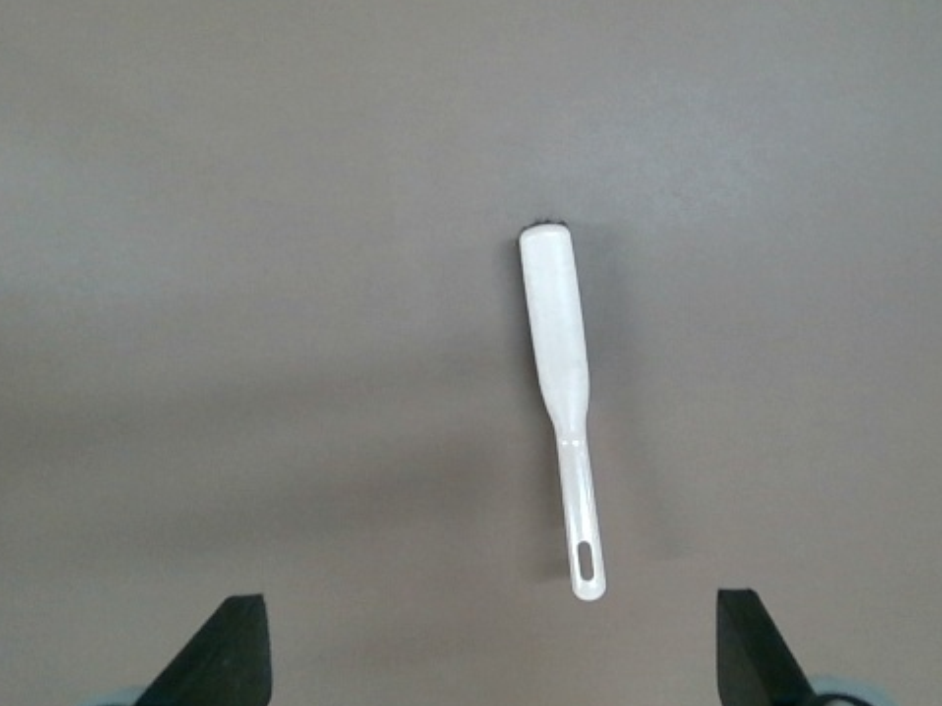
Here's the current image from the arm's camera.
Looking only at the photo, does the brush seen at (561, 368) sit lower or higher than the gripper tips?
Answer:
The brush seen at (561, 368) is higher in the photo.
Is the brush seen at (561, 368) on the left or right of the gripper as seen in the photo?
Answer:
To grasp the brush seen at (561, 368), the jaws have to slide right.
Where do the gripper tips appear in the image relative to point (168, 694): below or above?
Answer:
In the image, the gripper tips are above point (168, 694).
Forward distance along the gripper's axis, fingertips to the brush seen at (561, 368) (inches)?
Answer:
Depth-wise, along the approach, the brush seen at (561, 368) lies in front of the fingers by 15.9 in.
